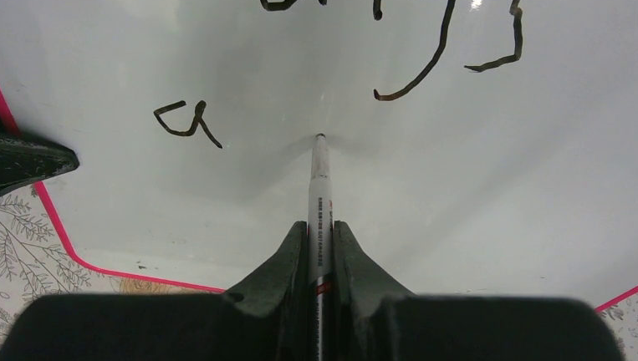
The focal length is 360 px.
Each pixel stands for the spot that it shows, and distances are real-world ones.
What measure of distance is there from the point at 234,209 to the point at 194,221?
0.104 ft

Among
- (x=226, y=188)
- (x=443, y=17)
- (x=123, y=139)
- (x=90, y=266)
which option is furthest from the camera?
(x=90, y=266)

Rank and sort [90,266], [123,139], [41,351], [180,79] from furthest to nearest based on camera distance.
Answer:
[90,266]
[123,139]
[180,79]
[41,351]

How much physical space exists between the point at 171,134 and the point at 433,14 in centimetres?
13.1

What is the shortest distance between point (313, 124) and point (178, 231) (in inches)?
5.13

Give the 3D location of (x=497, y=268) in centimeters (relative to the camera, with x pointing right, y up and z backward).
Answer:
(12.6, -6.2, -25.2)

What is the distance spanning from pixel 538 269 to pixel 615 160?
0.103 metres

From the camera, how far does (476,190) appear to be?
0.649ft

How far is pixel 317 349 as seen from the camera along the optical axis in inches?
3.62

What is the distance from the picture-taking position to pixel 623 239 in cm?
22.3

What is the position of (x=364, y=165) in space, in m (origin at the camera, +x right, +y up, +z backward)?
(0.024, 0.008, -0.190)

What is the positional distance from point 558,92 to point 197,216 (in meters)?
0.204

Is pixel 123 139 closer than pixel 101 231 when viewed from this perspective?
Yes

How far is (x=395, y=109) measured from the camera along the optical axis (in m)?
0.164

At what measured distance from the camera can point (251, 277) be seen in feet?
0.295

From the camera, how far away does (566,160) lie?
179 millimetres

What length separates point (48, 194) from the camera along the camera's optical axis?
0.725 ft

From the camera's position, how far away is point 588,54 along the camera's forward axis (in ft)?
0.462

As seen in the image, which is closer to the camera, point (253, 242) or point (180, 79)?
point (180, 79)

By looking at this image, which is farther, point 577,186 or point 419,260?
point 419,260

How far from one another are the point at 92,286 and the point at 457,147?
30.8 cm

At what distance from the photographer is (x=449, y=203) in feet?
0.677

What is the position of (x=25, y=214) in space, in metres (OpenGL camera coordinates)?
(-0.240, -0.028, -0.294)
